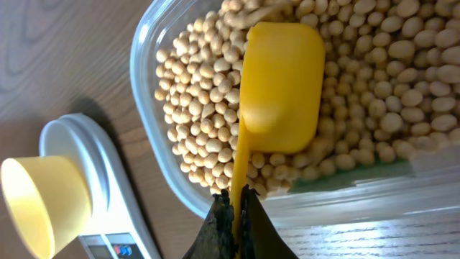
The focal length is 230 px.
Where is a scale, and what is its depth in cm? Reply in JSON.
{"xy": [116, 237], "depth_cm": 28.7}
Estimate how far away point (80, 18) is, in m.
0.274
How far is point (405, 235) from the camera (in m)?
0.139
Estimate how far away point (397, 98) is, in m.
0.091
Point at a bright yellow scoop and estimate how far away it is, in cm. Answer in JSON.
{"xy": [283, 65], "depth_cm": 9.2}
